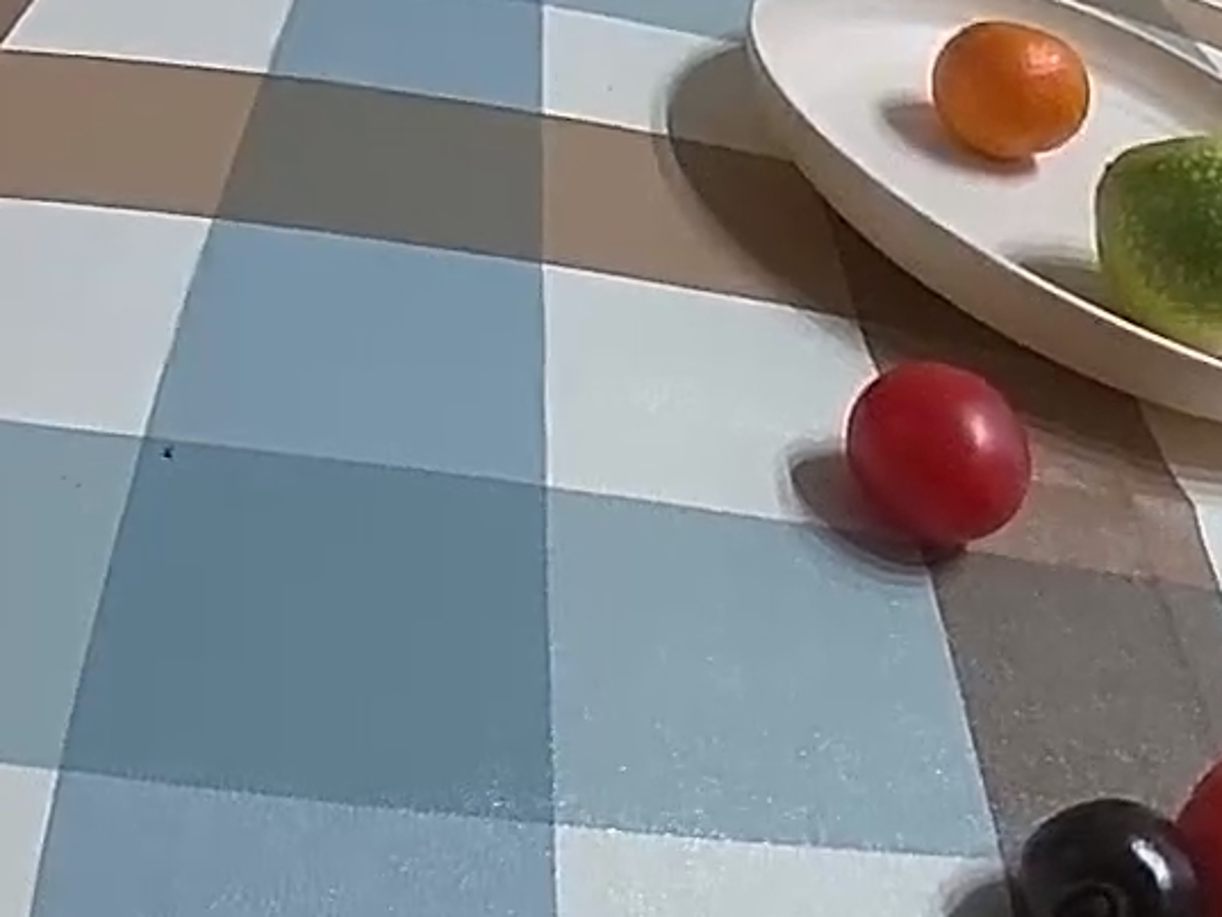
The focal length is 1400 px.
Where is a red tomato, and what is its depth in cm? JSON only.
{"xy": [940, 451], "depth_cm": 22.3}
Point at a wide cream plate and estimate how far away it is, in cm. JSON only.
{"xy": [852, 30], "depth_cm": 35.4}
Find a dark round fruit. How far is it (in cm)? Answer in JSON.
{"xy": [1104, 884], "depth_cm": 17.5}
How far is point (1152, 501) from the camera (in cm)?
26.7
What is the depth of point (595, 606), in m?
0.211
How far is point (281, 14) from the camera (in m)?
0.312
